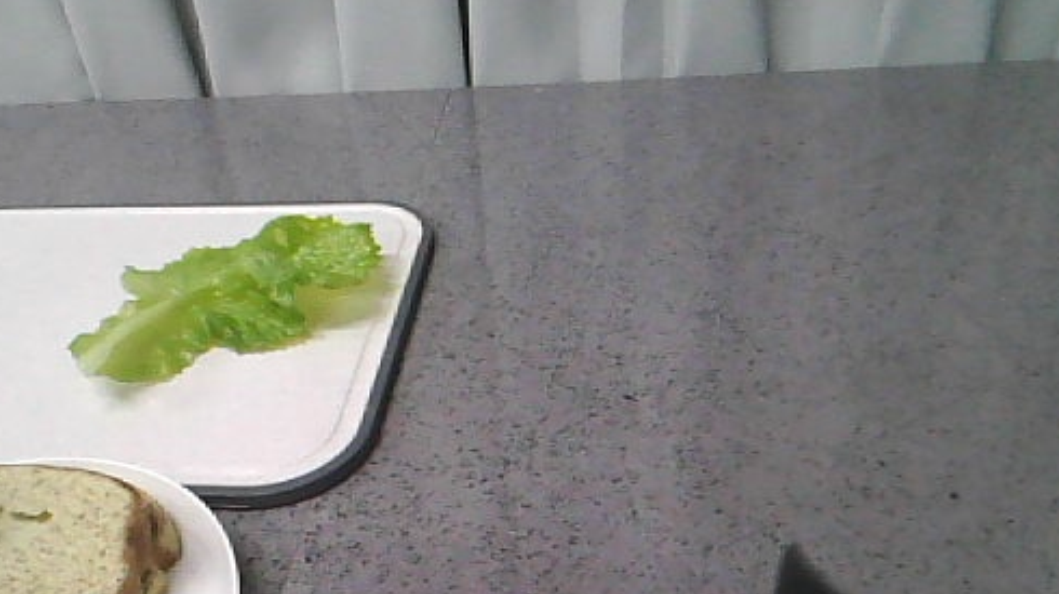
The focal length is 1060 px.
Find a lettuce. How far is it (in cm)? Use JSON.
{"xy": [215, 297], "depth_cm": 51.1}
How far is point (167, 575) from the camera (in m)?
0.363
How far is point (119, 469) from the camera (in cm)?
41.0
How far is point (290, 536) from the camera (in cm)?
40.1
